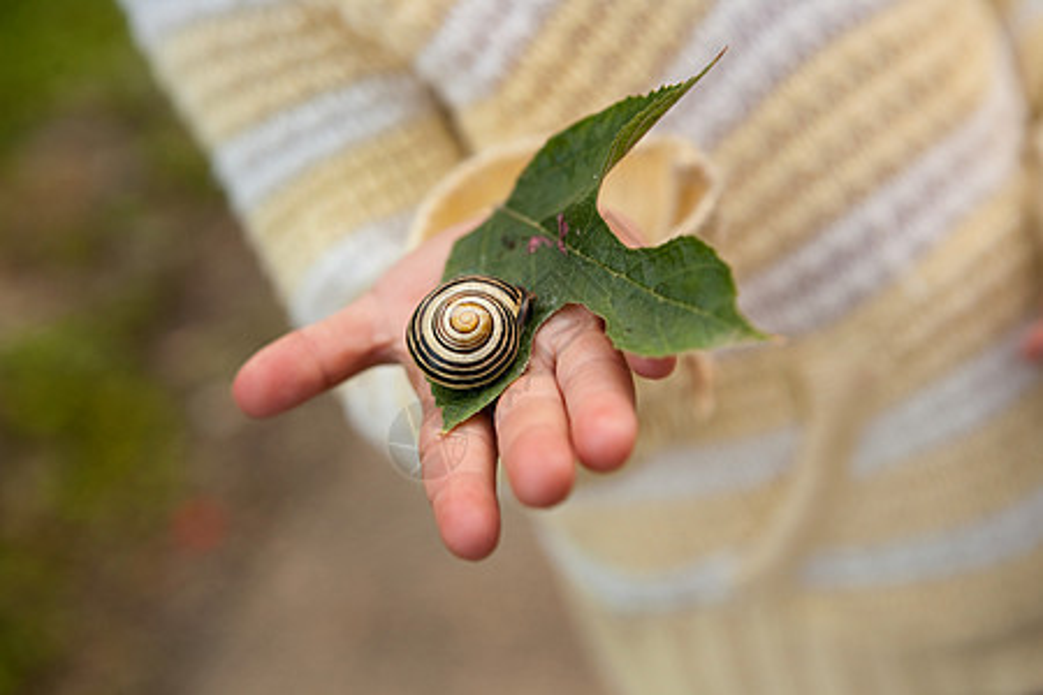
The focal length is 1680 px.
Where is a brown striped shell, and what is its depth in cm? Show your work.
Location: (467, 330)
Edge pixels: (420, 367), (524, 290)
Apparent span = sqrt((524 - 420)^2 + (367 - 290)^2) = 129 px
Actual span ≈ 2.3 cm
Depth = focal length * actual span / apparent span = 1680 * 2.3 / 129 = 30.0 cm
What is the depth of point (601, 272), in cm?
29.1
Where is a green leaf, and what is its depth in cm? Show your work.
Location: (594, 255)
Edge pixels: (497, 209), (761, 334)
Apparent span = sqrt((761 - 497)^2 + (334 - 209)^2) = 292 px
Actual span ≈ 5.1 cm
Depth = focal length * actual span / apparent span = 1680 * 5.1 / 292 = 29.3 cm
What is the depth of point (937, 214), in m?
0.401
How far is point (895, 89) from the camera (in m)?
0.389
